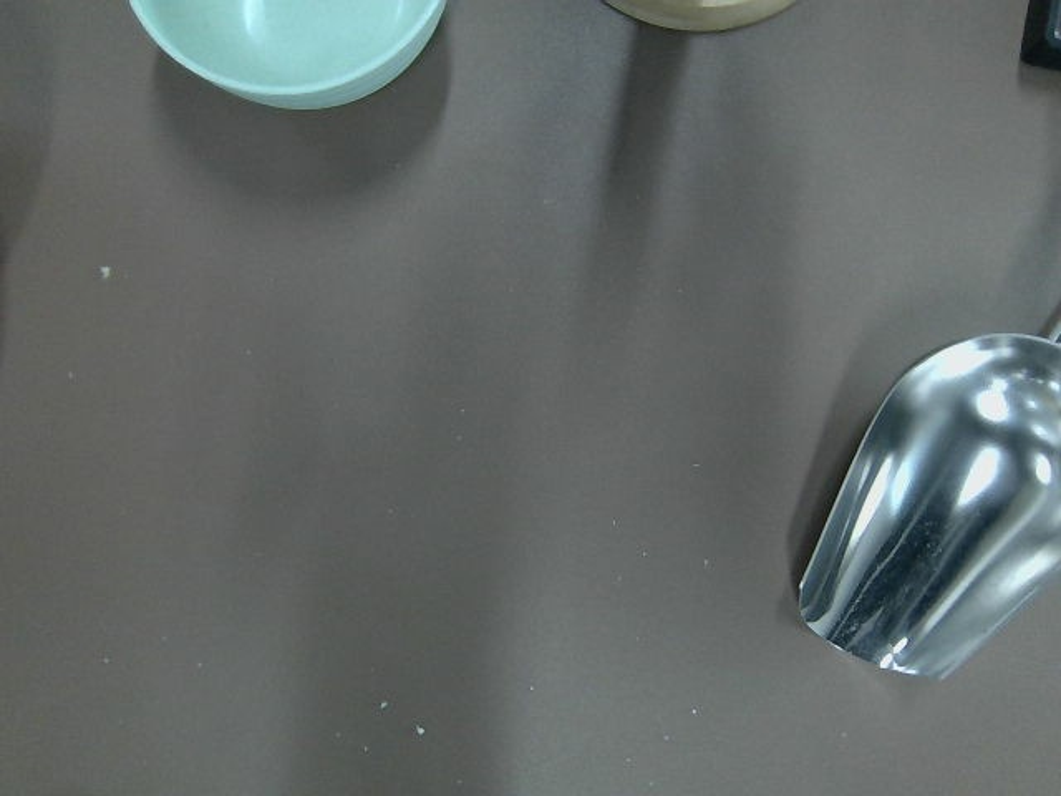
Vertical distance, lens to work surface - 33.9 centimetres.
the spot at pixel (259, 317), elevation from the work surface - 0.0 centimetres.
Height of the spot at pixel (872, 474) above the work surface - 2.1 centimetres.
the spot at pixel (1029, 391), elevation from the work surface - 3.5 centimetres.
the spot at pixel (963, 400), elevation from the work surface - 3.1 centimetres.
